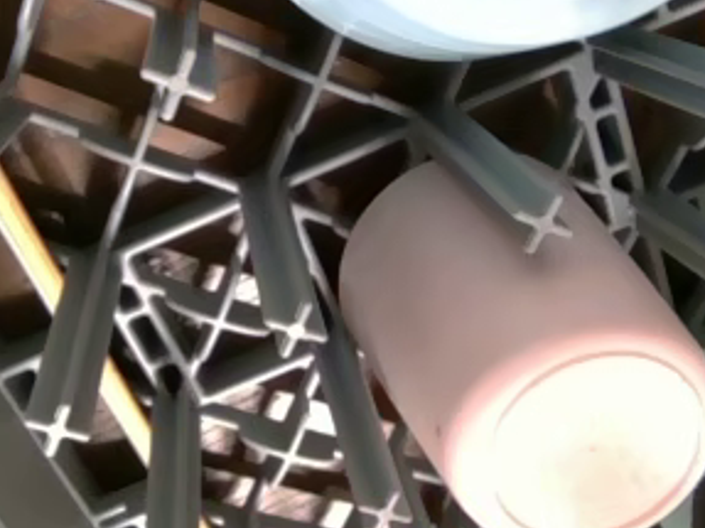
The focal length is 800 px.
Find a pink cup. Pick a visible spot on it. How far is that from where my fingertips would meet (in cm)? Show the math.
Where the fingertips would meet: pixel (295, 515), depth ≈ 9.5 cm
Pink cup: pixel (539, 376), depth ≈ 14.9 cm
Forward = object depth - fingertip depth = 14.9 - 9.5 = 5.4 cm
Right of the fingertips ≈ 4.5 cm
Down from the fingertips ≈ -0.6 cm
Straight-line distance = √(forward² + right² + down²) = √(5.4² + 4.5² + (-0.6)²) = 7.1 cm
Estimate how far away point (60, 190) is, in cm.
23.5
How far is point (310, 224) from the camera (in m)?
0.238
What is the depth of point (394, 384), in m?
0.188
